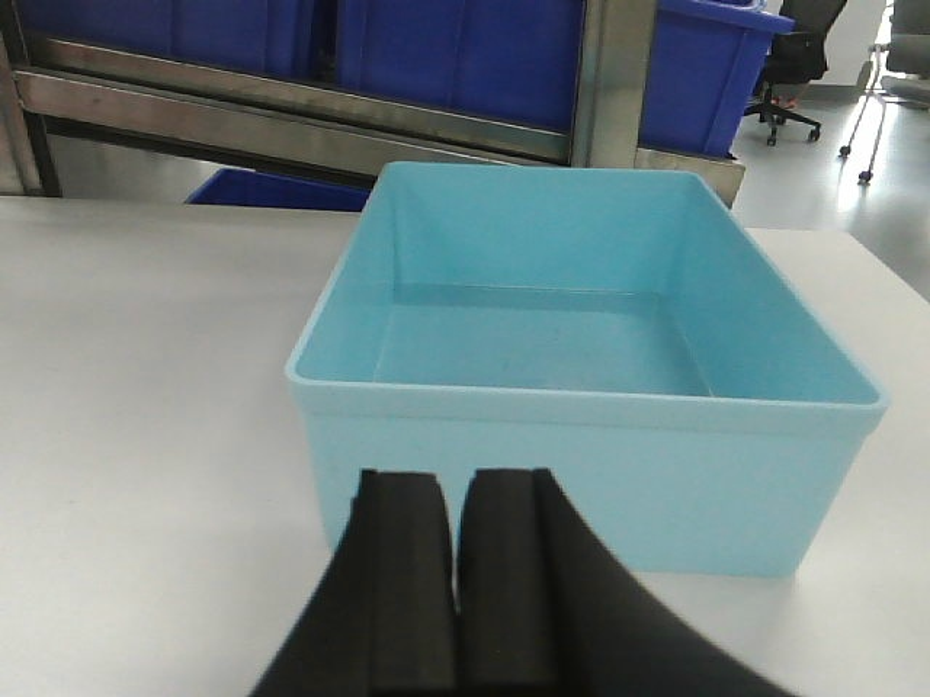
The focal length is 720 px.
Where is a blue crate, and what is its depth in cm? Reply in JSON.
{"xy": [586, 325], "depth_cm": 55.3}
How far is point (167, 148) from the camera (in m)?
0.742
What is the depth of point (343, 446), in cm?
31.9
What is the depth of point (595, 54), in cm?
66.1
